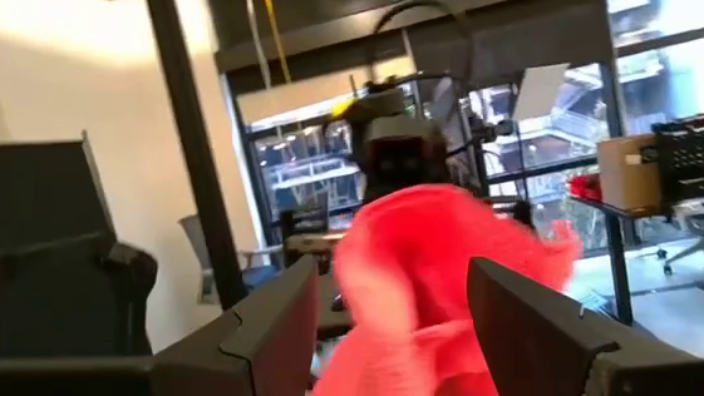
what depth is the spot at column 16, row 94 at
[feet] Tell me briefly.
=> Looks like 8.0 feet.
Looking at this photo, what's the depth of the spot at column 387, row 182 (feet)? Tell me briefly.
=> Depth: 1.0 feet.
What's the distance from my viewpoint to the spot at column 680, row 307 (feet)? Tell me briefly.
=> I'd estimate 8.0 feet.
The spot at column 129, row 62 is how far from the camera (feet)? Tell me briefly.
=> Approximately 11.0 feet.
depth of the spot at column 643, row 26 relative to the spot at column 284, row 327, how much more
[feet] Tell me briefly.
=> I'd say 10.5 feet.
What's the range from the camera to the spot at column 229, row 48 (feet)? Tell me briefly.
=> That's 12.2 feet.
